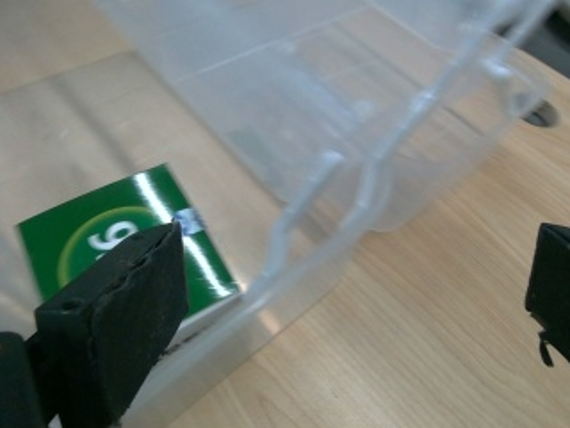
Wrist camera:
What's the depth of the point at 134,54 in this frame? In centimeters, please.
approx. 38.6 centimeters
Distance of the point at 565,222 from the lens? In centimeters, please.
approx. 30.2 centimeters
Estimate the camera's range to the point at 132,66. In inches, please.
approx. 14.8 inches
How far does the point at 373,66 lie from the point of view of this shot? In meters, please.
approx. 0.395 meters
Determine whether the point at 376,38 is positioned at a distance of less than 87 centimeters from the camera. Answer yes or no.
yes
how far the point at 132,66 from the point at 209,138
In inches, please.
approx. 4.6 inches
